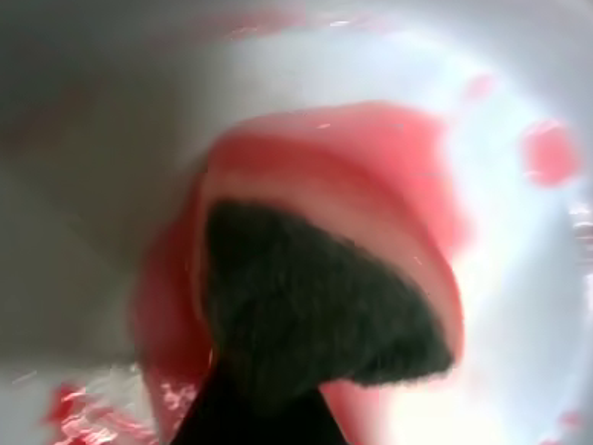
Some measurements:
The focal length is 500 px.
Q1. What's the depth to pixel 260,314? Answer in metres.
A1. 0.077

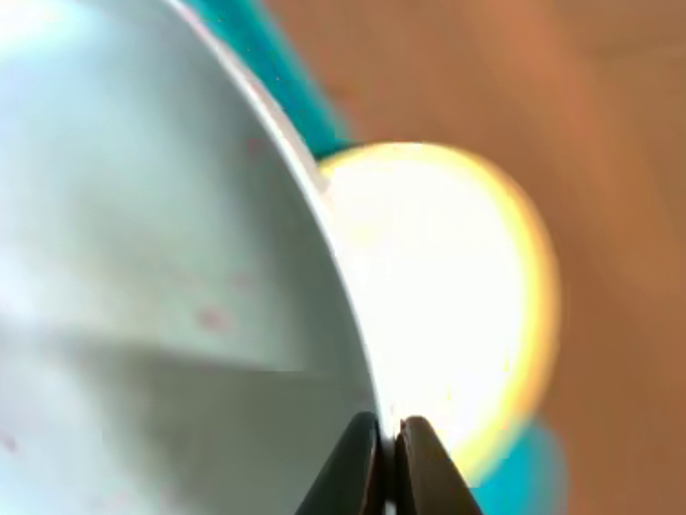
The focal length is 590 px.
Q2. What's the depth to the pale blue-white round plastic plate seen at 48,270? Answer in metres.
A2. 0.128

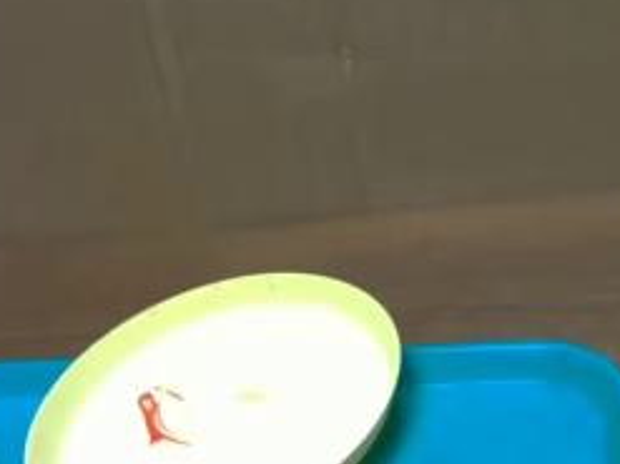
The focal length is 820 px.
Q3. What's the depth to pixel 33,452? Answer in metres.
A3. 0.414

